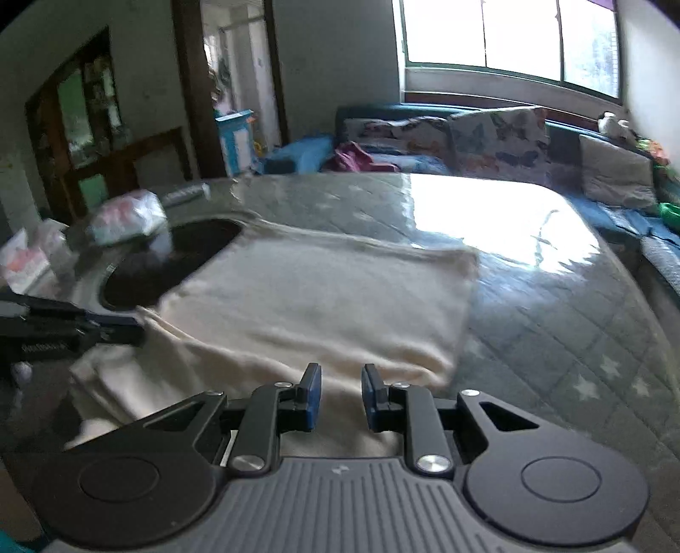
Input: Which is at a greater distance from the camera, the point at (527, 189) or the point at (338, 42)?
Output: point at (338, 42)
Input: depth of the point at (412, 190)
[millimeters] Just the number.
Output: 492
Input: What's the z-distance of the point at (284, 80) from the camera? [millimeters] Just the number.
Output: 1732
Input: Need depth of the point at (606, 351) from the camera. [millimeters] Just the number.
Output: 193
Input: Are the camera and the point at (556, 361) separated by more than 400 millimetres?
Output: No
Input: Report the depth value at the point at (88, 324). [millimeters] Just the number.
Output: 178
Input: Any idea how far the point at (606, 351) is from the point at (556, 361)? [millimeters] Just the number.
Output: 59
